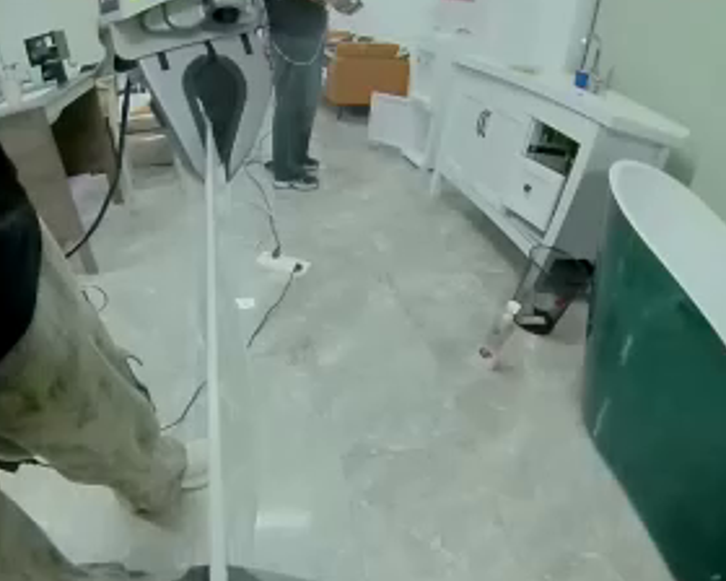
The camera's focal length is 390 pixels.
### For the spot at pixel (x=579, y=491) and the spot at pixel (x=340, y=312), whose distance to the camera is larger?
spot at pixel (x=340, y=312)

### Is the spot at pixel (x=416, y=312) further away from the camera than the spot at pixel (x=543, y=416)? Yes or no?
Yes

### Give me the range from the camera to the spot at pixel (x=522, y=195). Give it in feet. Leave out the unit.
5.8

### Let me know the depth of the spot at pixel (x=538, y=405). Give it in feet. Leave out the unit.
4.5

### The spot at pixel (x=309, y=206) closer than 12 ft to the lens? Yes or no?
Yes

